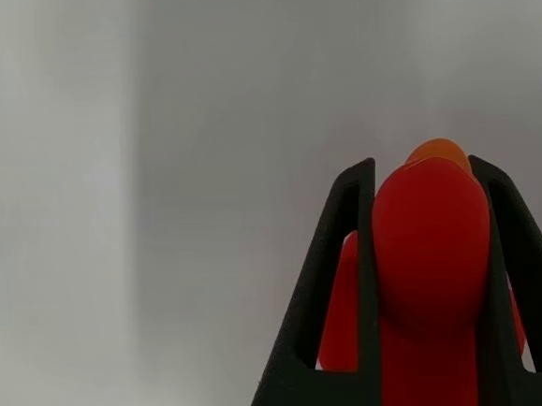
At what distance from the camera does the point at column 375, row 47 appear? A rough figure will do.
16 centimeters
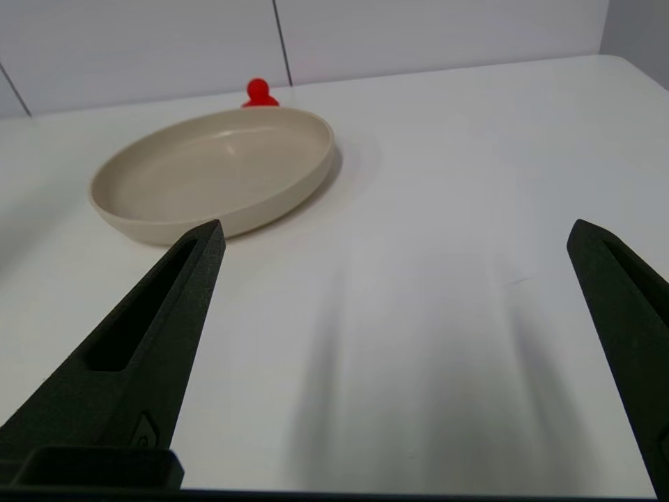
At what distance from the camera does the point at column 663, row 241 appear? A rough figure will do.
26 centimeters
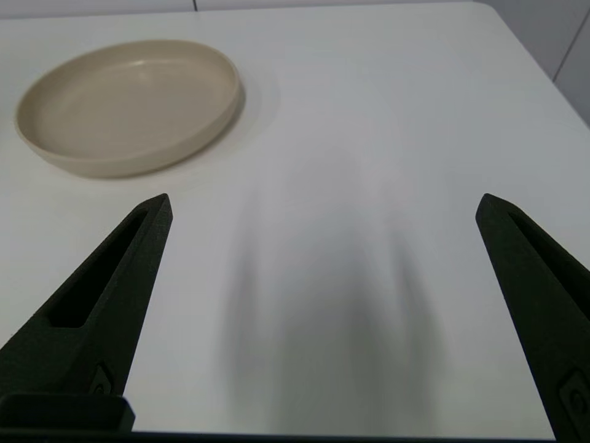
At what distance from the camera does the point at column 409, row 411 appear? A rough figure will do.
21 centimeters
